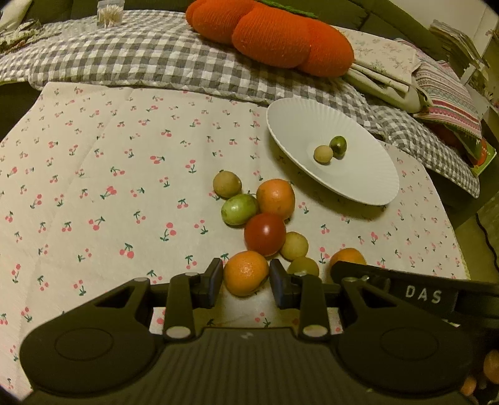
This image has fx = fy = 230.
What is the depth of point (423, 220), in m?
0.32
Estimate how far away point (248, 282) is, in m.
0.15
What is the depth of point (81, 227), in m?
0.17
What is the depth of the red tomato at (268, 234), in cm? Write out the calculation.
True size ≈ 3.6 cm
Edges: (244, 230), (285, 238)
Size in the image = √((285 − 244)² + (238 − 230)²) = 42 px
Distance from the camera = focal length × true size / size in the image = 230 × 3.6 / 42 = 19.7 cm
